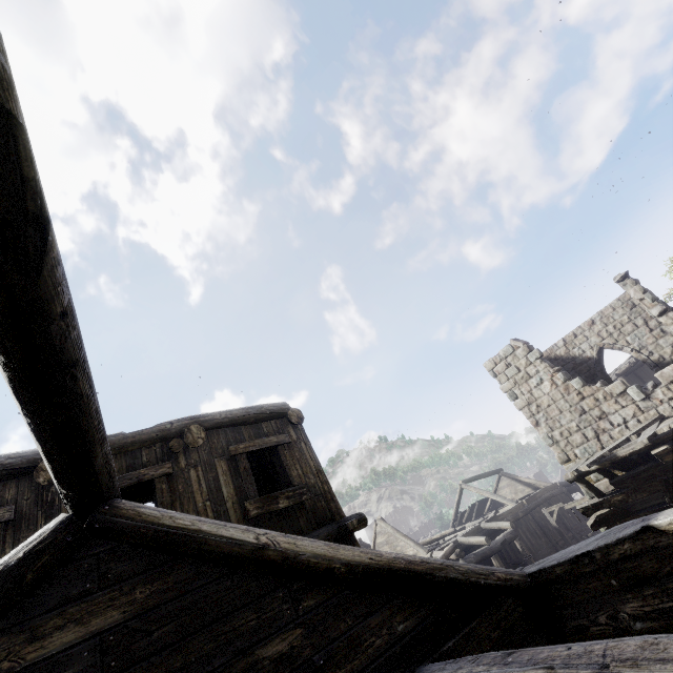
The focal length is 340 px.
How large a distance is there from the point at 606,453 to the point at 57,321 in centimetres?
1351

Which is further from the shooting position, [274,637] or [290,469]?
[290,469]

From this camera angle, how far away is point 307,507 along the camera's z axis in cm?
669

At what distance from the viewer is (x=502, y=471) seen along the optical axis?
3181 centimetres

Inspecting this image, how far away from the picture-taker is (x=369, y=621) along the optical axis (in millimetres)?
3348

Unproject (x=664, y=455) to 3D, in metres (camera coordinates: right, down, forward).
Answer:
(9.34, 3.40, 9.59)

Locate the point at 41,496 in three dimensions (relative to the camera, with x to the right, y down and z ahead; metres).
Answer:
(-4.46, 2.43, 5.09)

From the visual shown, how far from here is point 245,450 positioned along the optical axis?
680 cm

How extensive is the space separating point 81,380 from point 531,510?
3039 cm

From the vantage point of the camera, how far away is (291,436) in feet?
24.9

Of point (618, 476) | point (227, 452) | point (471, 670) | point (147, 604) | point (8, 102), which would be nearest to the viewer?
point (8, 102)

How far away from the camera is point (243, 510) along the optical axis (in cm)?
613

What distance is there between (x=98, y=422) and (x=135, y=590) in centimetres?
155

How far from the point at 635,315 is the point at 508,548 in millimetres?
16513

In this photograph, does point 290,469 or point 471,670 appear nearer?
point 471,670

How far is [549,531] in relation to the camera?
24.1m

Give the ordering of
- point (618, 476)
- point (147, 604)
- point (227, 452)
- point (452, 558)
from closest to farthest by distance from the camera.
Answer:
point (147, 604)
point (227, 452)
point (618, 476)
point (452, 558)

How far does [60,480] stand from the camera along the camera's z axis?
278cm

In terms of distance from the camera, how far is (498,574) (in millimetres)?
3992

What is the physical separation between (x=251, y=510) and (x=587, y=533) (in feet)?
97.7

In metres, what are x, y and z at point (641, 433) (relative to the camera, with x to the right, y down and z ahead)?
(9.33, 2.97, 10.27)

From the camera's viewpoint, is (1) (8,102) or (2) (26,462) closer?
(1) (8,102)

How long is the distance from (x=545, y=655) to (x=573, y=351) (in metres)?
19.1
